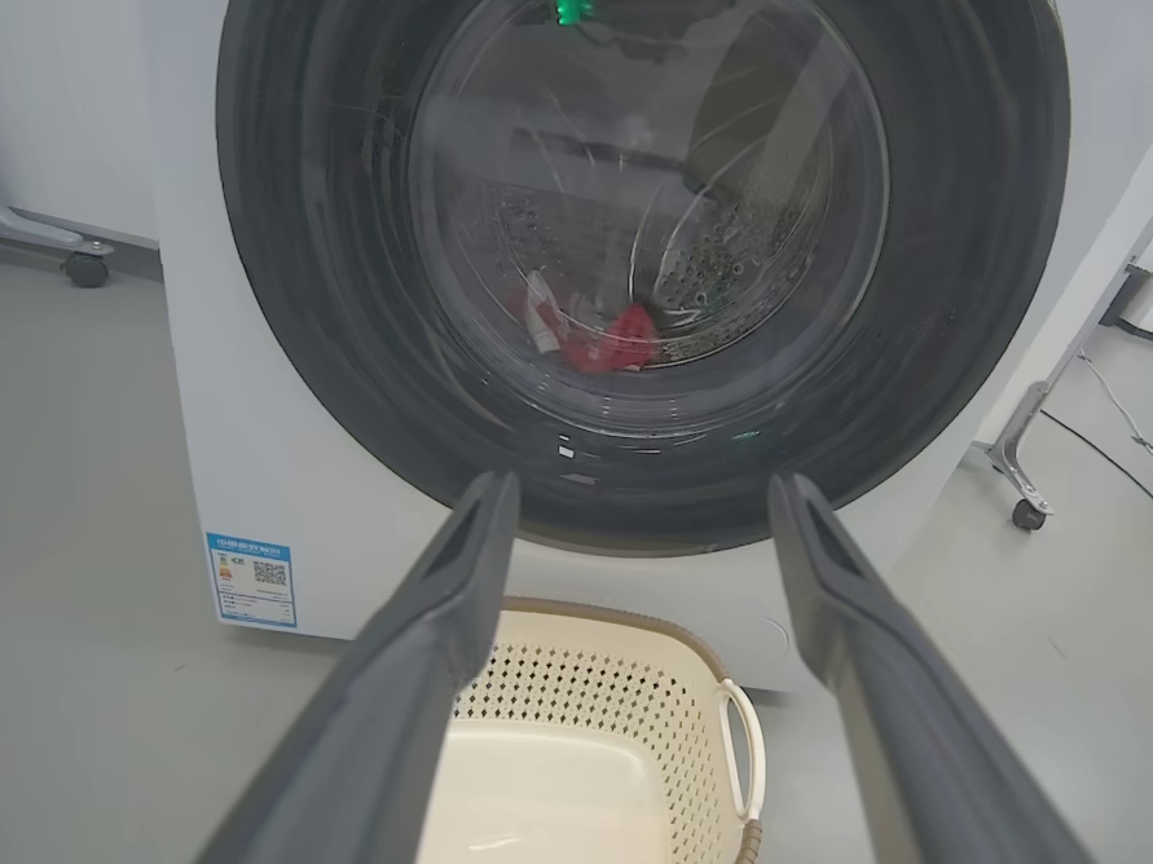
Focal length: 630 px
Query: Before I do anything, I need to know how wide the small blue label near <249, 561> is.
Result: 69 mm
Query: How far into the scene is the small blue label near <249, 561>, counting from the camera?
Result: 510 mm
